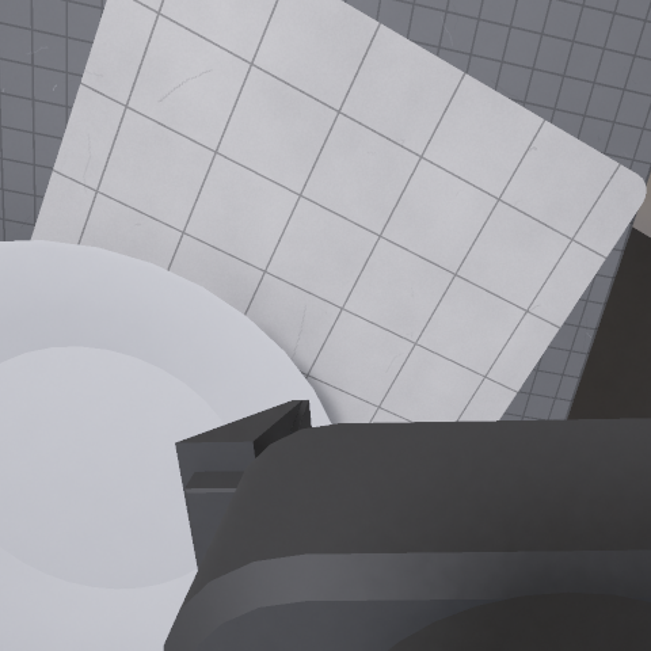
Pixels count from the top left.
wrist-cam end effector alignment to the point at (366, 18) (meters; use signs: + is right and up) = -0.034, 0.099
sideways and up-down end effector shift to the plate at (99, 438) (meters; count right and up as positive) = -0.155, -0.068
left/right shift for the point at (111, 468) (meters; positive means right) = -0.153
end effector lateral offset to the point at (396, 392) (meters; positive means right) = -0.025
